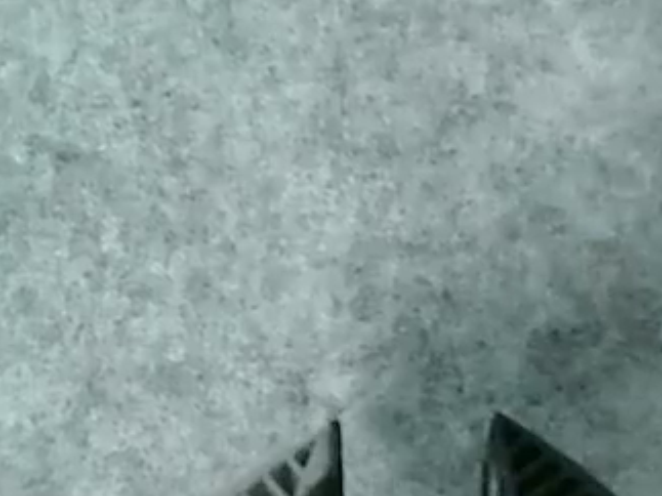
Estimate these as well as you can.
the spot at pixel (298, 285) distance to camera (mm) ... 128
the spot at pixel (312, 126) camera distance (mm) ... 128
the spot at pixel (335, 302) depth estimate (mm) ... 126
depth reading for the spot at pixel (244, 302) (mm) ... 130
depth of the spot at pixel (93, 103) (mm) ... 141
